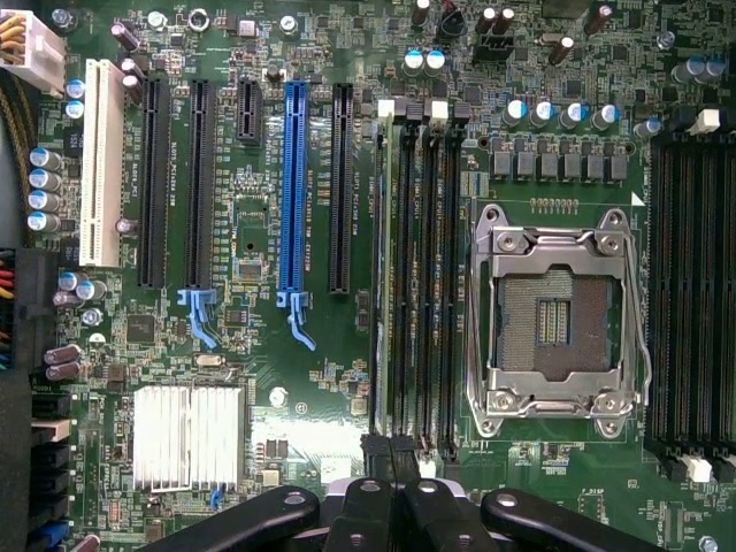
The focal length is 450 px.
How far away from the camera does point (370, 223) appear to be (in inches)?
8.08

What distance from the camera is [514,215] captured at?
20.6 cm

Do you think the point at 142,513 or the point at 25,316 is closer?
the point at 25,316

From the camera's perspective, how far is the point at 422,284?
203mm

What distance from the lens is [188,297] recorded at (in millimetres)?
191

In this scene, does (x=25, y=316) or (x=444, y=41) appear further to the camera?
(x=444, y=41)

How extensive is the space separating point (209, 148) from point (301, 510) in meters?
0.17

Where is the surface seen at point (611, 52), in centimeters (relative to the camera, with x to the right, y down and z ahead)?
(11.4, -10.7, 20.8)

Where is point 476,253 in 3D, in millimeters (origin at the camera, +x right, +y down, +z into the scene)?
(49, -12, 204)

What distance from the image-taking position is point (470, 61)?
20.7 centimetres

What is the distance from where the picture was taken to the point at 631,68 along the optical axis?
208 mm

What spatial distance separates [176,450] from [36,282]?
0.09m

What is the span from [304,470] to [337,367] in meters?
0.05

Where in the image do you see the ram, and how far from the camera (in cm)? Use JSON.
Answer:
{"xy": [378, 265], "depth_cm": 20.3}

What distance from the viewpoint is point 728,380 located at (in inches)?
8.08

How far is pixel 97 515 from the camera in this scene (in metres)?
0.20

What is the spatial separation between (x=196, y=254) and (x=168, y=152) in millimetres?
48
